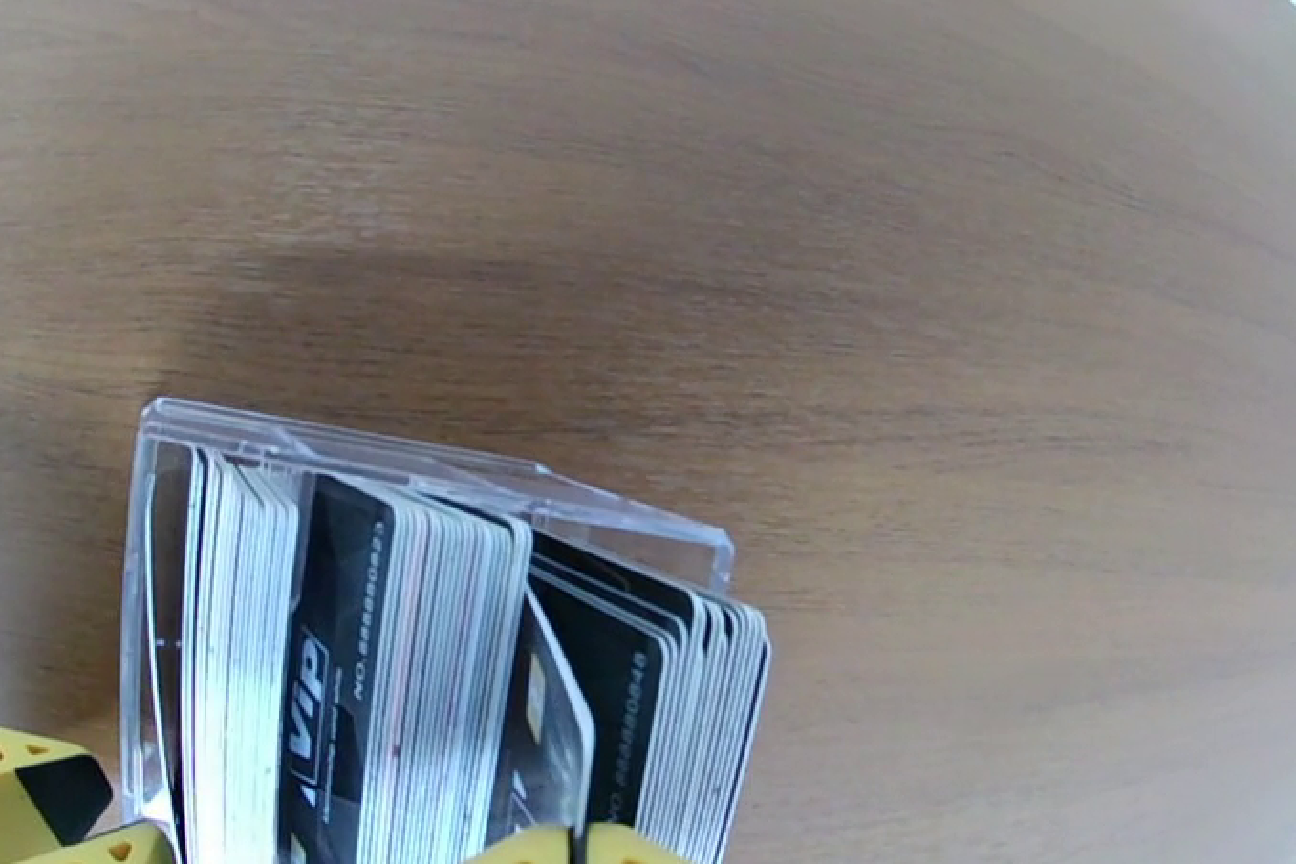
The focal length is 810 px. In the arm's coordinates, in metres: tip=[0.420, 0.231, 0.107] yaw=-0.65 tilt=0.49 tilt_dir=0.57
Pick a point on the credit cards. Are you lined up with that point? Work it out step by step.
Credit cards: pixel (427, 662)
Spot straight below the gripper: (608, 795)
Error right in the image ≈ -0.023 m
Error up in the image ≈ 0.015 m
Image right, in the arm's axes = (cos(yaw), sin(yaw)) = (cos(-0.65), sin(-0.65)) = (0.796, -0.605)
Image up, in the arm's axes = (-sin(yaw), cos(yaw)) = (0.605, 0.796)
Move = error right × image right + error up × image up = -0.023 × (0.796, -0.605) + 0.015 × (0.605, 0.796) = (-0.009, 0.026) m
Target = tip + move = (0.420, 0.231) + (-0.009, 0.026) = (0.411, 0.257) m
Distance to move = √((-0.009)² + 0.026²) = 0.028 m
Lined up (within 0.02 m)? 0.028 ≥ 0.02, so no
